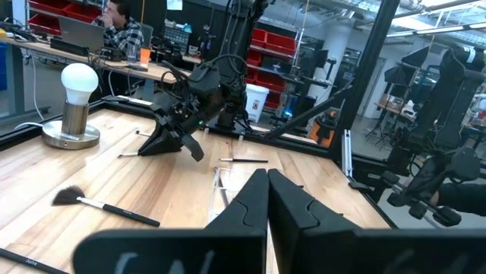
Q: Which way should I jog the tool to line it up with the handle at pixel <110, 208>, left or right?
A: left
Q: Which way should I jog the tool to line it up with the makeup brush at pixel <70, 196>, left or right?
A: left
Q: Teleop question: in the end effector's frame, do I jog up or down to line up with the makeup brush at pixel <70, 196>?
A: down
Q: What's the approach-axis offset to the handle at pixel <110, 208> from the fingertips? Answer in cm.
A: 19.0 centimeters
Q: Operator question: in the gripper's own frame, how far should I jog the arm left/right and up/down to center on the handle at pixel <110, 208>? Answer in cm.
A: left 19.8 centimeters and down 15.2 centimeters
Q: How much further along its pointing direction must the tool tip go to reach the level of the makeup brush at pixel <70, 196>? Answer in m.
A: 0.201 meters
